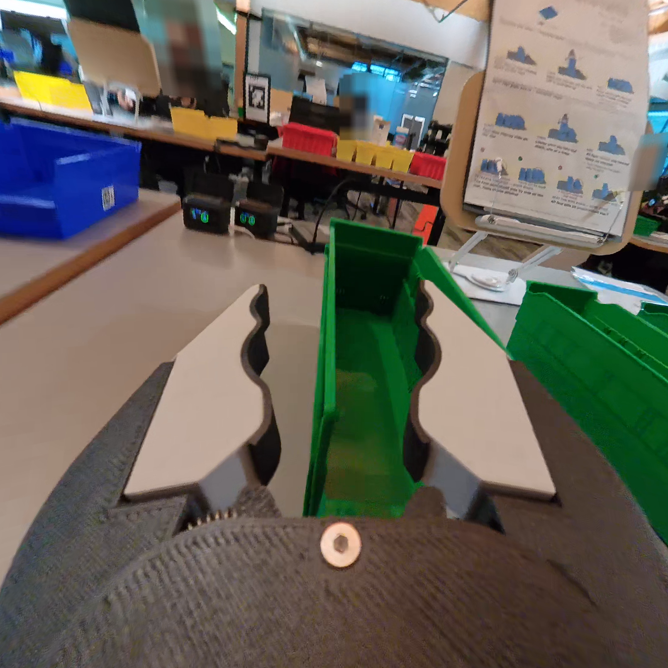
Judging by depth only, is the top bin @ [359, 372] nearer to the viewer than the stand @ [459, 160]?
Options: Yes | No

Yes

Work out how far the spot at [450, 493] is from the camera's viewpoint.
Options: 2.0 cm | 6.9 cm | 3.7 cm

6.9 cm

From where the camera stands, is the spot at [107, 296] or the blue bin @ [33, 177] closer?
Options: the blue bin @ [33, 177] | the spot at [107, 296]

the spot at [107, 296]

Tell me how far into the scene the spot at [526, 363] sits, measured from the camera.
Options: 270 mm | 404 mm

404 mm

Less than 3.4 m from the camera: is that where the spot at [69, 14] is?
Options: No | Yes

Yes

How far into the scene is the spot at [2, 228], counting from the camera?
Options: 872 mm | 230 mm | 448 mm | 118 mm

448 mm

